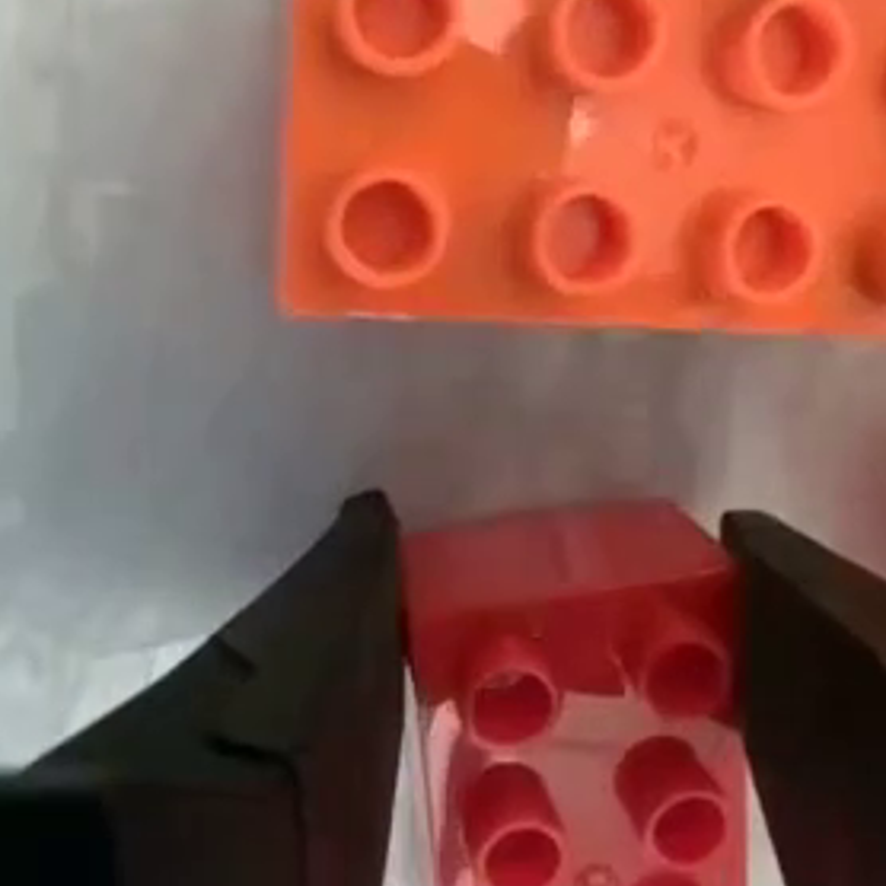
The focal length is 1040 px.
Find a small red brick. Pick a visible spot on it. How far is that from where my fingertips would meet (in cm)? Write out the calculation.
Where the fingertips would meet: pixel (542, 565), depth ~ 10.9 cm
Small red brick: pixel (575, 747), depth ~ 9.2 cm
Forward = object depth - fingertip depth = 9.2 - 10.9 = -1.7 cm
Right of the fingertips ~ 0.1 cm
Down from the fingertips ~ 1.3 cm
Straight-line distance = sqrt(forward**2 + right**2 + down**2) = sqrt((-1.7)**2 + 0.1**2 + 1.3**2) = 2.1 cm
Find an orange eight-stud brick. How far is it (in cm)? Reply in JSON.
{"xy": [654, 122], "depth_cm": 7.7}
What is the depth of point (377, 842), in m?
0.092
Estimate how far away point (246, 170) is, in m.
0.094
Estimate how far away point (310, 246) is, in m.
0.075
